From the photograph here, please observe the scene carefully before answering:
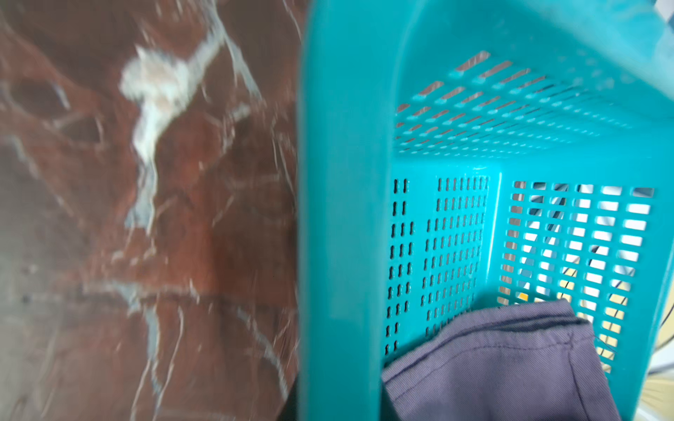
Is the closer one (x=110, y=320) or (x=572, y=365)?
(x=110, y=320)

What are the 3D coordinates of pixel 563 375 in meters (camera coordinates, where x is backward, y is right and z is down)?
(-0.173, 0.168, 0.115)

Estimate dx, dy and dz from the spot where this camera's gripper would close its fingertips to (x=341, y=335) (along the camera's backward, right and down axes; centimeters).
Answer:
(4.8, 0.1, -2.7)

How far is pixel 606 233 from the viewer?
0.172m

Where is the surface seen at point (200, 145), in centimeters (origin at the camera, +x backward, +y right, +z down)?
(-10.6, -6.1, -2.6)

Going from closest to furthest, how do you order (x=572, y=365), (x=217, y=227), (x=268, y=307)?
1. (x=217, y=227)
2. (x=268, y=307)
3. (x=572, y=365)

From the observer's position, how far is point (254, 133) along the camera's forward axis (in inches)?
4.65

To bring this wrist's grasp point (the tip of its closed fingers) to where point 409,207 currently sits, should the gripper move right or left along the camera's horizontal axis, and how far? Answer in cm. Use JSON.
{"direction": "right", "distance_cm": 5.3}

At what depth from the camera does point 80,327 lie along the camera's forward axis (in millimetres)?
91

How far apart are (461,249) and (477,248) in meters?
0.026

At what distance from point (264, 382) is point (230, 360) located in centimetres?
2.9

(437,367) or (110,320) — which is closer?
(110,320)

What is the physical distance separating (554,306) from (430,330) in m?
0.101

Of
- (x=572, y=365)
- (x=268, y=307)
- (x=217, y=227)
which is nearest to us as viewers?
(x=217, y=227)

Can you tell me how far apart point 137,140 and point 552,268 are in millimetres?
288

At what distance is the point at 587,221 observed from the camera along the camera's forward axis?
0.177 meters

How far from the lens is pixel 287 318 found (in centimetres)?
14.4

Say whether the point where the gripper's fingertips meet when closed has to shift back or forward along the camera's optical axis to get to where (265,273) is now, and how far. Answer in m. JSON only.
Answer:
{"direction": "forward", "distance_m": 0.036}

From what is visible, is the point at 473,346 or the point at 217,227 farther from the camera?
the point at 473,346

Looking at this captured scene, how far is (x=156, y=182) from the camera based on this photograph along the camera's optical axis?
98 millimetres

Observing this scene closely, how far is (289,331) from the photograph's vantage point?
5.74 inches

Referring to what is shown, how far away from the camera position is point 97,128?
8.6 centimetres

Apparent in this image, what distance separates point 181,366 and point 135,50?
0.130m

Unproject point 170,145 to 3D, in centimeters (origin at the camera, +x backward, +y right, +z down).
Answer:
(-9.9, -7.0, -2.5)

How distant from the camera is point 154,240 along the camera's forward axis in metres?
0.101

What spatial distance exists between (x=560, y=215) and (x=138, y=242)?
0.282 metres

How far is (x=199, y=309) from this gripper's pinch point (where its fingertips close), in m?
0.069
